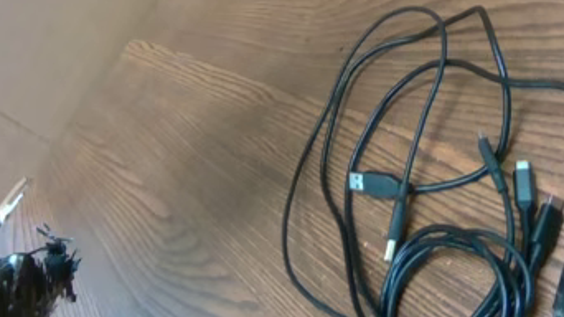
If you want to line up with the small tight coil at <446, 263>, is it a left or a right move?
Right
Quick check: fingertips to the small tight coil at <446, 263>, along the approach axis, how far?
17.2 cm
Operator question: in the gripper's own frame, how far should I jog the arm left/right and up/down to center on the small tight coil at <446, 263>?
Right by 8.0 cm, down by 15.3 cm
